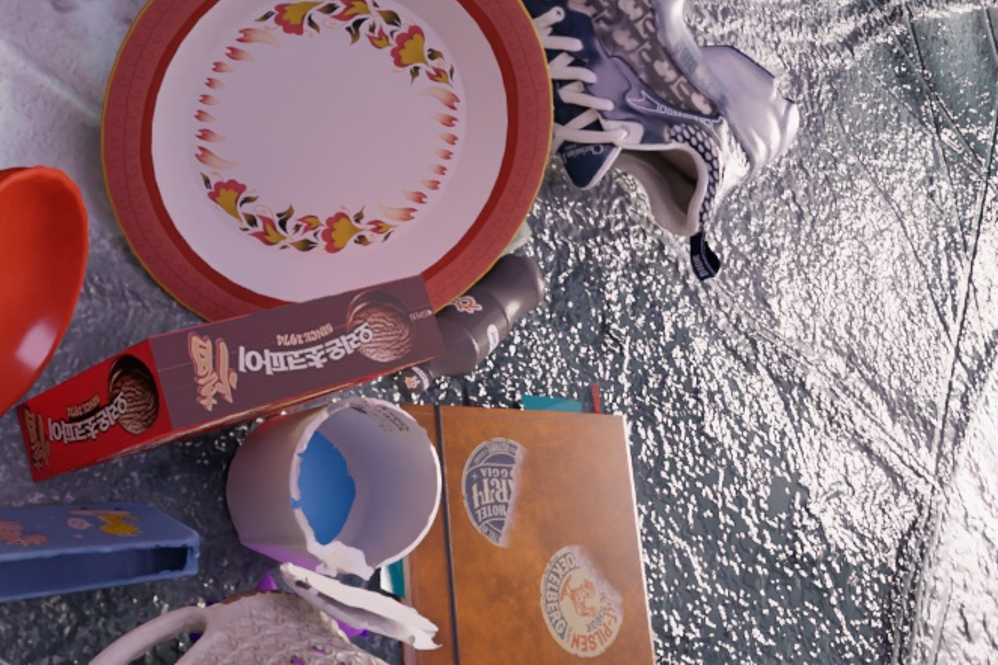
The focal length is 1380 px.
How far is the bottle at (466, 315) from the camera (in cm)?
76.8
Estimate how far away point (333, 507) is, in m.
0.578
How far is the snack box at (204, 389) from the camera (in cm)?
61.4
